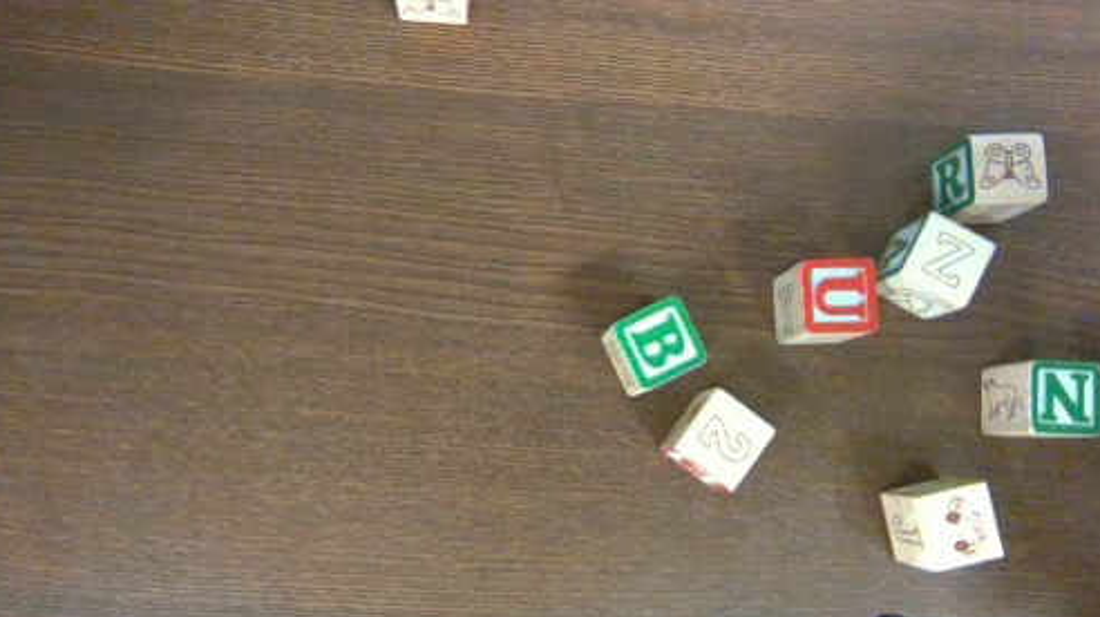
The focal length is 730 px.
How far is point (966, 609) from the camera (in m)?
0.32
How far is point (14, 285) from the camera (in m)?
0.32
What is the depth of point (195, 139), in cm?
32.4
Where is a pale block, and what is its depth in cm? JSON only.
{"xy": [721, 437], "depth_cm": 28.8}
